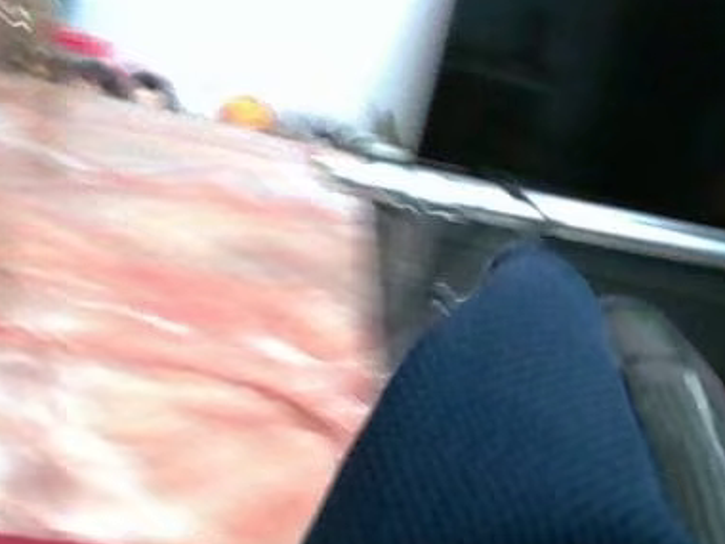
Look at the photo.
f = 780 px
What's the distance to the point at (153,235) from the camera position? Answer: ~60.0 centimetres
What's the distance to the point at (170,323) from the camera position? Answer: ~46.3 centimetres
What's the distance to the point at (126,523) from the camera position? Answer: ~29.4 centimetres
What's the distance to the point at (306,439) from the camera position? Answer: ~37.3 centimetres
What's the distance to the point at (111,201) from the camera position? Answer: ~65.7 centimetres
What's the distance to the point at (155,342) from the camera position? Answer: ~43.6 centimetres
